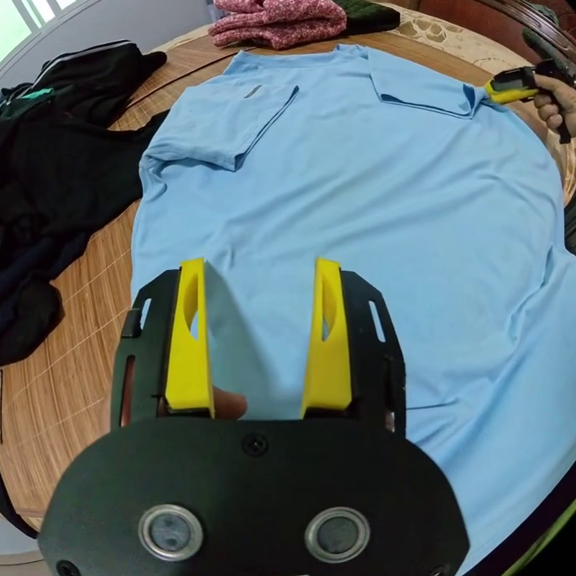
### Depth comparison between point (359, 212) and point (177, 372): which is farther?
Point (359, 212)

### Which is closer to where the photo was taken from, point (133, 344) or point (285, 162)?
Point (133, 344)

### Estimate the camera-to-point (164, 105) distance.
Around 34.9 cm

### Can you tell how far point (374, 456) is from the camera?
Around 4.9 cm

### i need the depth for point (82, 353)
Around 18.2 cm

